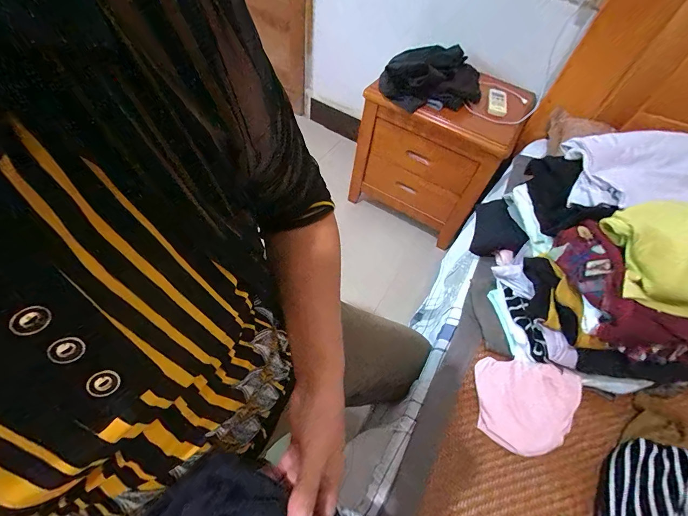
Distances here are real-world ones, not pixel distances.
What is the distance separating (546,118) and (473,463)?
3.187 feet

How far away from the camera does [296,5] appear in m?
1.377

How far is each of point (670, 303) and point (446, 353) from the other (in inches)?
11.73

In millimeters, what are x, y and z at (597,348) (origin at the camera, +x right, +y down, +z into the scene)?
(344, 124, 430)

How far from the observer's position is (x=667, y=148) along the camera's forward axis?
492mm

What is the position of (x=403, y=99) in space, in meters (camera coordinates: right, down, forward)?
(0.190, -0.506, 1.012)

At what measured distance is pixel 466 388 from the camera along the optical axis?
51.7 centimetres

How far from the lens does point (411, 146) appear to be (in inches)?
42.42

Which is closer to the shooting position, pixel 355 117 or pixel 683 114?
pixel 683 114

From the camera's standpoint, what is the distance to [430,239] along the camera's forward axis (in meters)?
1.317

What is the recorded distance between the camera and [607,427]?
49.6cm

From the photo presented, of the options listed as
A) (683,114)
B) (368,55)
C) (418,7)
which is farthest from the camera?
(368,55)

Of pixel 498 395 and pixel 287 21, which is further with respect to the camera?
pixel 287 21

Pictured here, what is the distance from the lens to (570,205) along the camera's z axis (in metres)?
0.504

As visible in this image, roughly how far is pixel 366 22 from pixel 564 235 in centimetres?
125.0

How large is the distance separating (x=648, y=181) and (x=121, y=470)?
704mm

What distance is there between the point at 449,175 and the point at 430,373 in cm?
75.8

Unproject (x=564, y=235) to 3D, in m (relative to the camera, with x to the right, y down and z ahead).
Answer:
(0.338, -0.034, 0.486)

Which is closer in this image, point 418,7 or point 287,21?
point 418,7

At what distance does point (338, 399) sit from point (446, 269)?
0.743 meters

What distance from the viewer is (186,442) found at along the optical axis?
0.247m

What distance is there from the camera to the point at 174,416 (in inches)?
9.44

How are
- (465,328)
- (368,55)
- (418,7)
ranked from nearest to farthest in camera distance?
(465,328)
(418,7)
(368,55)
